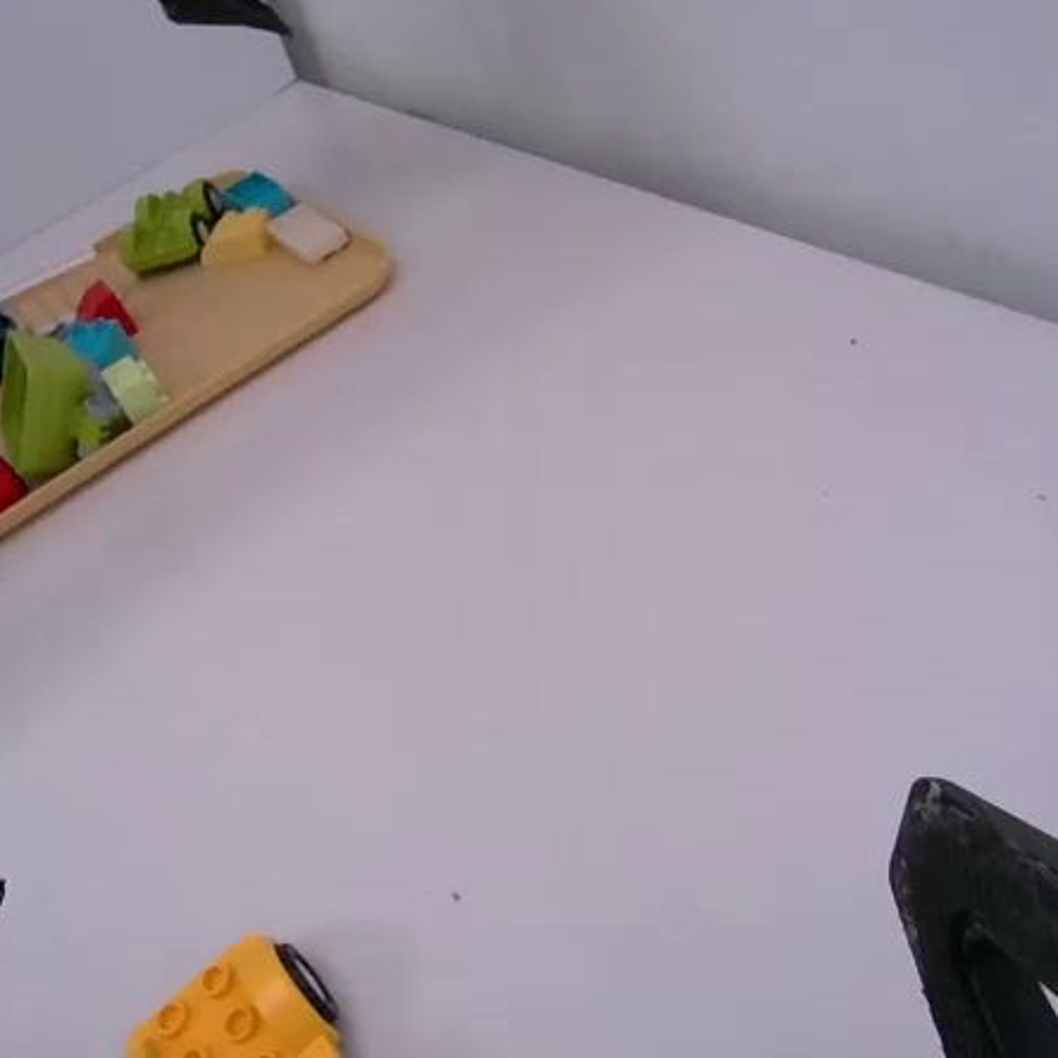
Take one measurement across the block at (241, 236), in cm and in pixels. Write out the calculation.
True span ≈ 4.3 cm
Edge pixels: (206, 243), (267, 232)
Apparent span = sqrt((267 - 206)^2 + (243 - 232)^2) = 62 px
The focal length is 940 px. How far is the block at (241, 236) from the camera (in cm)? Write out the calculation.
Distance = focal length * true span / apparent span = 940 * 4.3 / 62 = 65.2 cm
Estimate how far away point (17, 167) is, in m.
0.749
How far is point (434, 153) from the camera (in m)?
0.680
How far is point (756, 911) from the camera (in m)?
0.266
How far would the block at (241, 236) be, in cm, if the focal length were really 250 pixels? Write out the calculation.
Distance = focal length * true span / apparent span = 250 * 4.3 / 62 = 17.3 cm
